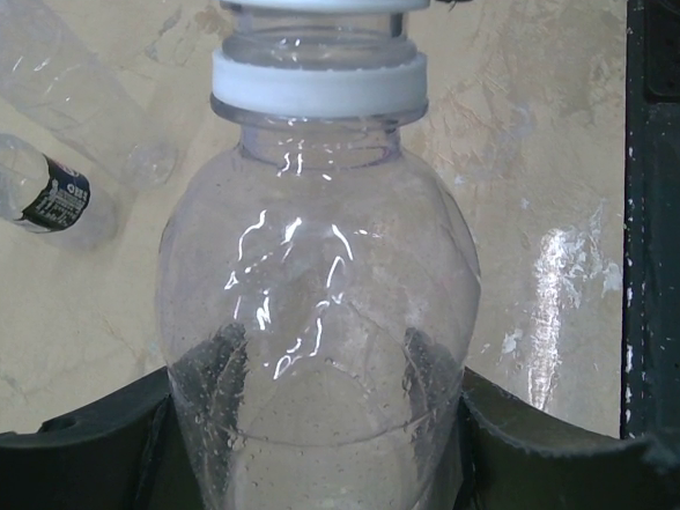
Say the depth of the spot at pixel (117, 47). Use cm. Around 48.7cm.
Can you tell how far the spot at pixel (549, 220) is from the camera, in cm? Around 33.4cm.
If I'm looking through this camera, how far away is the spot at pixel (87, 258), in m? Around 0.405m.
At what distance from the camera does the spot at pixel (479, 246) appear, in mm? Around 337mm.
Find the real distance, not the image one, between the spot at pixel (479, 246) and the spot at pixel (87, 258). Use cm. Around 33.7cm.
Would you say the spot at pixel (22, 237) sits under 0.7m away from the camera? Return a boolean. True
